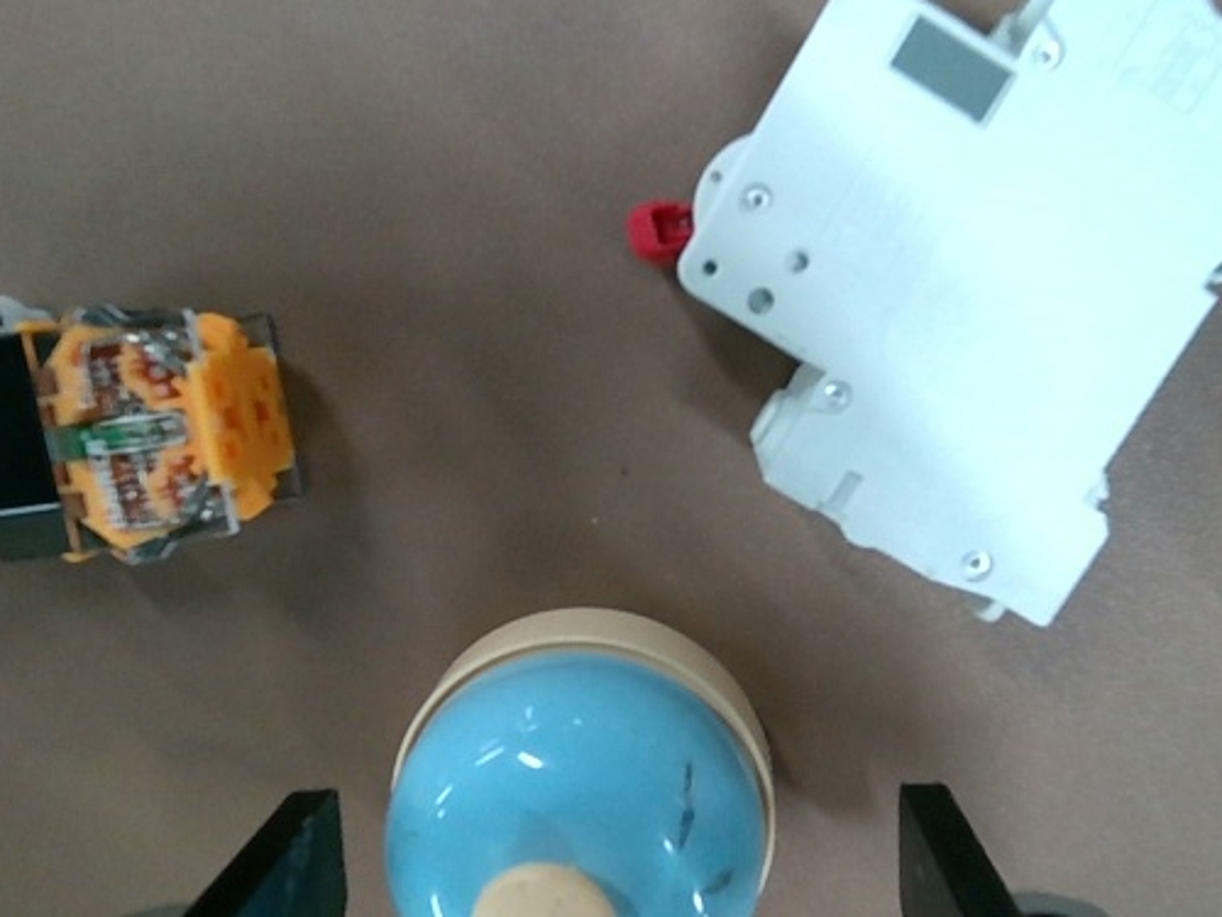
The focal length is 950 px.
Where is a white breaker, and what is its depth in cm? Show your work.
Position in the image: (988, 233)
Opposite edges: (774, 96), (1171, 365)
Size in the image = √((1171 - 774)² + (365 - 96)²) = 480 px
Physical size ≈ 6.0 cm
Distance from the camera = focal length × physical size / size in the image = 950 × 6.0 / 480 = 11.9 cm
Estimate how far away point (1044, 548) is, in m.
0.12
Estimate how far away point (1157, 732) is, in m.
0.16
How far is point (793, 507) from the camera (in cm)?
15.7
